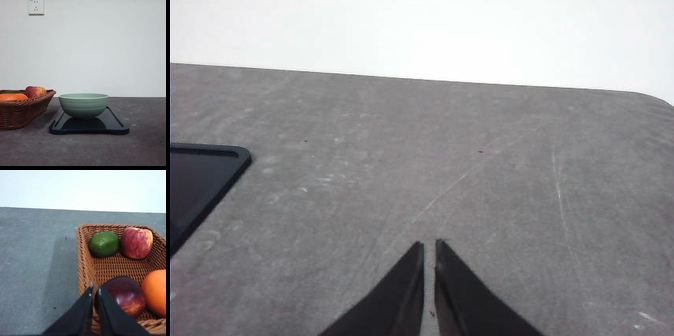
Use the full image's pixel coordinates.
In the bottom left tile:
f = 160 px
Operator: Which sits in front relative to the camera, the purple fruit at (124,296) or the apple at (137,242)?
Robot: The purple fruit
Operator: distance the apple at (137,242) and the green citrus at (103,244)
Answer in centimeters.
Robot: About 7.1cm
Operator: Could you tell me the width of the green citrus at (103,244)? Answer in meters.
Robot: About 0.072m
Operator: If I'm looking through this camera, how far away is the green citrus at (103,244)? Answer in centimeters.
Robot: About 33.9cm
